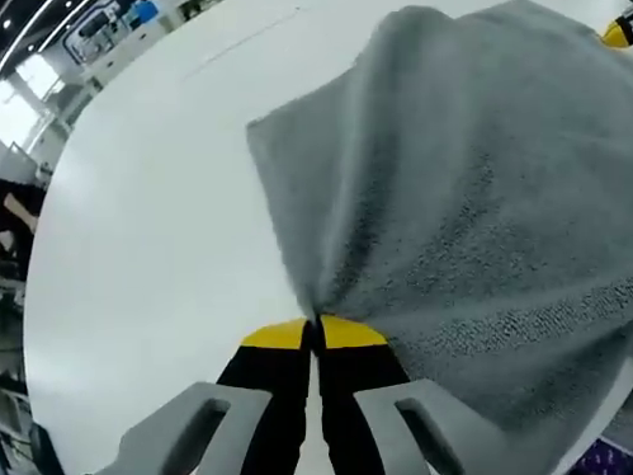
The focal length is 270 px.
Input: From this vantage point, how far off is the table located at (157, 203)?
Output: around 216 millimeters
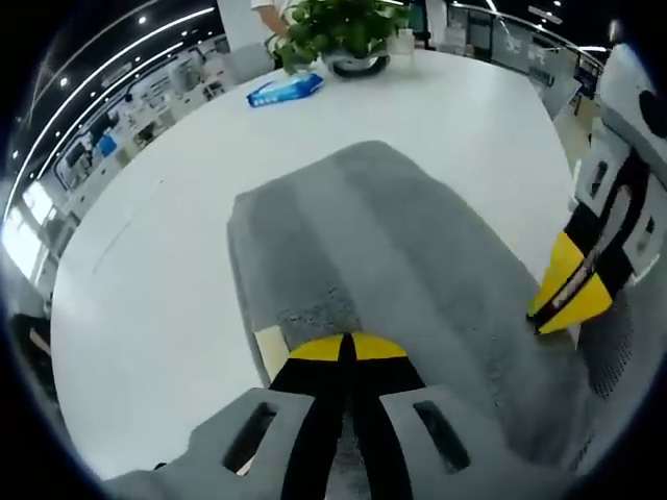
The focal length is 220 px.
Input: From this vantage point, how far off is pixel (341, 232)?
Output: around 163 millimeters
